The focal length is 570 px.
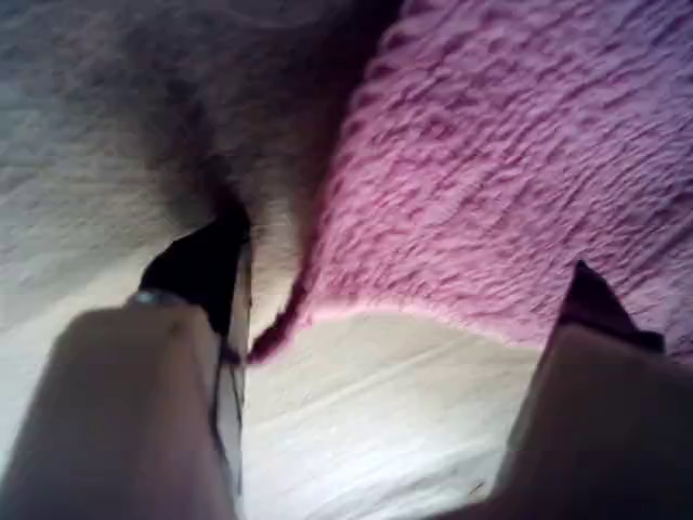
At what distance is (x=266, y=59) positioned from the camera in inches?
2.48

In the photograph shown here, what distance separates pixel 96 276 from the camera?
80mm

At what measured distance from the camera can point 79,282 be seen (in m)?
0.08

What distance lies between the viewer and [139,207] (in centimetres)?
7.3

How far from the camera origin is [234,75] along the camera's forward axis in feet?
0.21

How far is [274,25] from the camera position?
2.38 inches

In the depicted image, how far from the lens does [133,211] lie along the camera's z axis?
7.3 cm
